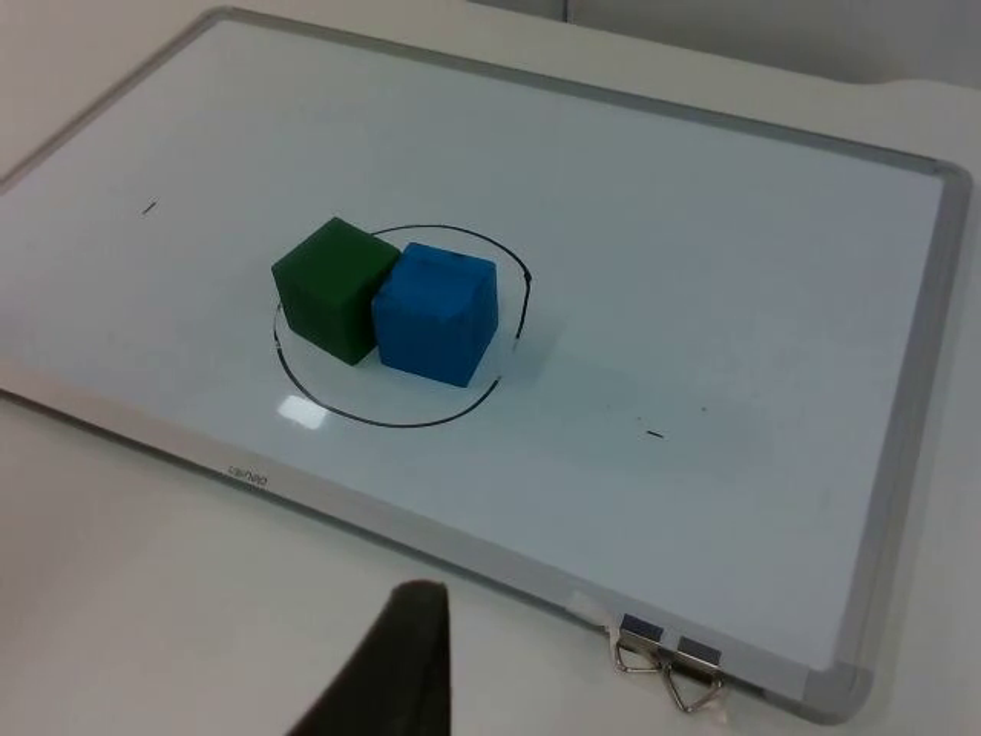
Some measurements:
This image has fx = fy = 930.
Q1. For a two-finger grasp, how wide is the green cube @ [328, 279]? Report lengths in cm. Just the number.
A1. 5.3

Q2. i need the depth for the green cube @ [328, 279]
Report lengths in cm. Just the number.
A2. 47.7

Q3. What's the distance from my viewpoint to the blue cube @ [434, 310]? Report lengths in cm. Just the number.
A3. 45.3

